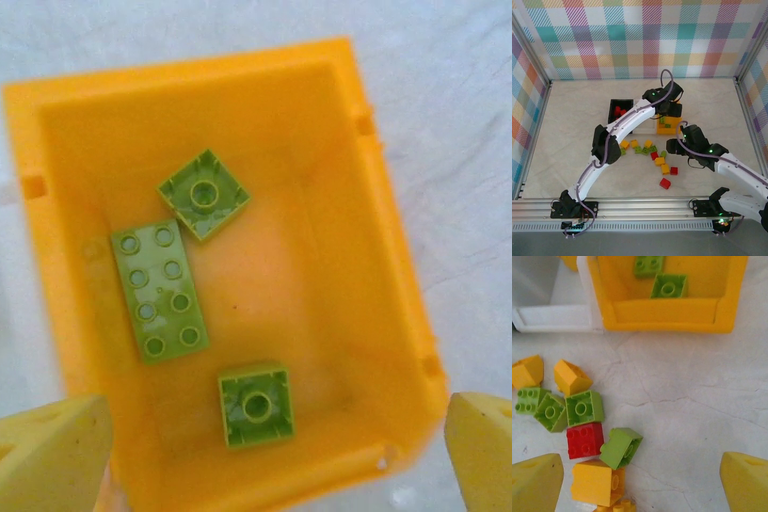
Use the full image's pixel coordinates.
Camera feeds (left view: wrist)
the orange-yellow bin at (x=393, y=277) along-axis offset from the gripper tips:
6.1 cm
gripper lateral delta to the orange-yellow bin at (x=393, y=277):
Right by 4.1 cm
